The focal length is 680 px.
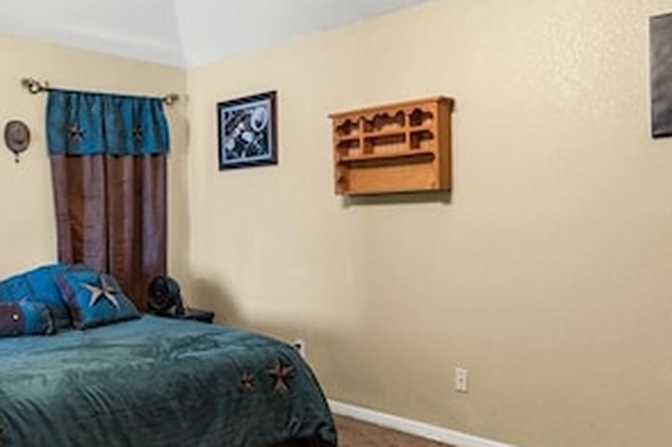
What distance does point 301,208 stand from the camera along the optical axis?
14.3ft

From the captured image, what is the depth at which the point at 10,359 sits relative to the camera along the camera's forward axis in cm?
262

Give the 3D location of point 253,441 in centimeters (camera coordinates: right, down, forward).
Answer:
(-35, 91, 282)

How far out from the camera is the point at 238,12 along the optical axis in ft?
14.0

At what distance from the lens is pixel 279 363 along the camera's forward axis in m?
2.99

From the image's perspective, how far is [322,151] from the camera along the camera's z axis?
4.24m

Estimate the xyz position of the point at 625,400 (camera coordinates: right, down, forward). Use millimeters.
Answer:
(1250, 781, 3185)

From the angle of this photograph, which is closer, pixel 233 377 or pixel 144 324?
pixel 233 377

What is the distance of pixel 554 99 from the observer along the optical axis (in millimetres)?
3343

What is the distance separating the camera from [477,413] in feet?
11.9

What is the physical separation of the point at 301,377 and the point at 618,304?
144 cm

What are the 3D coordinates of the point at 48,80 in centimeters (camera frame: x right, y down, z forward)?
(-188, -93, 425)

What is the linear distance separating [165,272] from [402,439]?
2040mm

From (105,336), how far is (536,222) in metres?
2.16

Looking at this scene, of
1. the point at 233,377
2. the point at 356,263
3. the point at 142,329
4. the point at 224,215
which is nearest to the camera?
the point at 233,377

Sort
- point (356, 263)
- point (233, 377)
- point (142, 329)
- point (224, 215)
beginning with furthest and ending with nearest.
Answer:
point (224, 215)
point (356, 263)
point (142, 329)
point (233, 377)

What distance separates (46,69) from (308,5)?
5.74 feet

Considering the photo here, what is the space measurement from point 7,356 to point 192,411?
818 millimetres

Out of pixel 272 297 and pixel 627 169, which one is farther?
pixel 272 297

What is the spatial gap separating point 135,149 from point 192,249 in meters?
0.90

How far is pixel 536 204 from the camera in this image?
3.41 m

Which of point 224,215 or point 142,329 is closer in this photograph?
point 142,329

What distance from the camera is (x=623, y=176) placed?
316 centimetres
